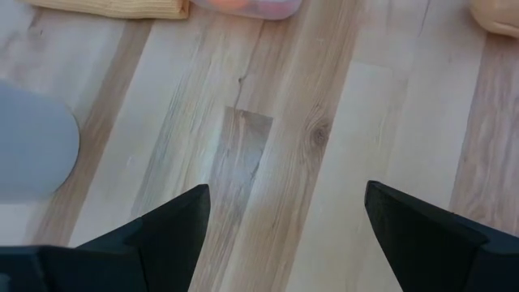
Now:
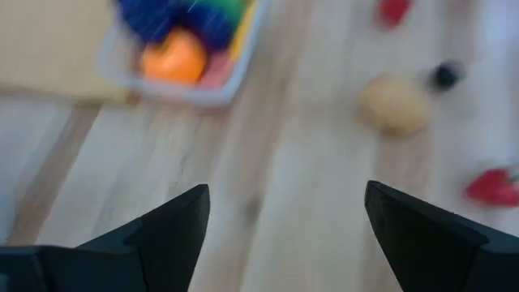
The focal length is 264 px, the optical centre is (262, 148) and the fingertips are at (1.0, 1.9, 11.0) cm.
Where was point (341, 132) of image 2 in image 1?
[434, 43]
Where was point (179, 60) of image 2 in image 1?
out of view
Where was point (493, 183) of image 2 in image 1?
out of view
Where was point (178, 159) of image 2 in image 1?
[234, 81]
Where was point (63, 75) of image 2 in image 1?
out of view
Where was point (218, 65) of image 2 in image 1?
out of view
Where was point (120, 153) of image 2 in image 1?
[174, 75]
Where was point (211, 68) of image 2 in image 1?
out of view
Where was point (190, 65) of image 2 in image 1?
out of view
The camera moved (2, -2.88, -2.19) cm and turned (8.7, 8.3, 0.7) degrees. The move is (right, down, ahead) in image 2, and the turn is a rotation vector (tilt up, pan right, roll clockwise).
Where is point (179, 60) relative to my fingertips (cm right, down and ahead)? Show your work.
In image 1: out of view, so can't triangulate
Depth: about 21.4 cm
Right of the camera = (x - centre x) * depth / focal length = (179 - 262) * 21.4 / 264 = -6.7 cm
Down from the camera = (y - centre y) * depth / focal length = (60 - 148) * 21.4 / 264 = -7.1 cm
Offset = (right, down, depth) - fingertips = (-6.7, -7.1, 21.4) - (1.0, 1.9, 11.0) = (-7.7, -9.0, 10.4) cm
Would the fingertips close on that exact spot? no
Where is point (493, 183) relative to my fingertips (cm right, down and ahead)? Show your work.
In image 1: out of view, so can't triangulate
Depth: about 20.3 cm
Right of the camera: about 18.1 cm
Down from the camera: about 2.7 cm
Offset = (right, down, depth) - fingertips = (18.1, 2.7, 20.3) - (1.0, 1.9, 11.0) = (17.1, 0.8, 9.3) cm
Would the fingertips close on that exact spot? no
